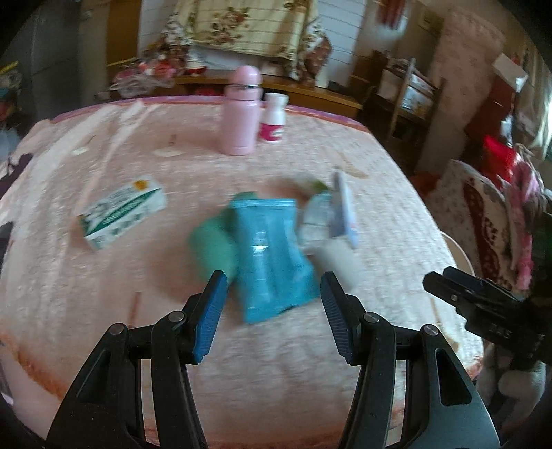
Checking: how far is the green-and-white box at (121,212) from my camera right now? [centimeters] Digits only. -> 20.7
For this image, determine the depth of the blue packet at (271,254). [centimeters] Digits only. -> 20.2
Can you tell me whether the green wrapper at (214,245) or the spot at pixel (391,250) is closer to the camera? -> green wrapper at (214,245)
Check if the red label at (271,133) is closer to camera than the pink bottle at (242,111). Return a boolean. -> False
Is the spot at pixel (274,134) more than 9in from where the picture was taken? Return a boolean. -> True
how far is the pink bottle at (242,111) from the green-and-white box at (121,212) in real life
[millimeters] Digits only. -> 245
